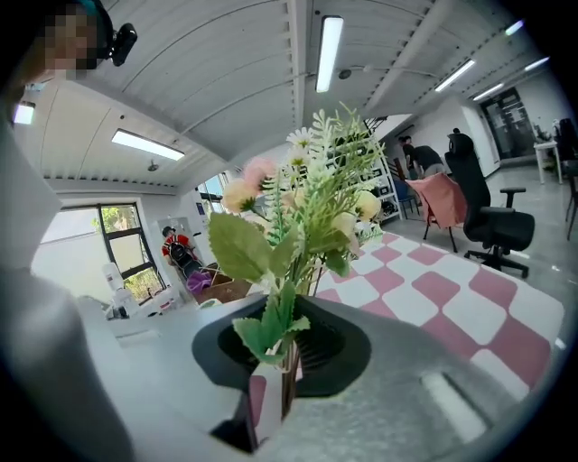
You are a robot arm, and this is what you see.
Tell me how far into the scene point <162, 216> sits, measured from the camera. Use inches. 107.5in.
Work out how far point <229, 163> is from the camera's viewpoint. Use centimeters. 306.9cm.
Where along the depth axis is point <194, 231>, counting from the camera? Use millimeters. 3732mm.
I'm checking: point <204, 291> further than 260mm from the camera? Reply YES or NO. YES.
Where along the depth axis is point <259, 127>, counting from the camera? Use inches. 97.8in.
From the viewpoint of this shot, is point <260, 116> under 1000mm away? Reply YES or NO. NO.
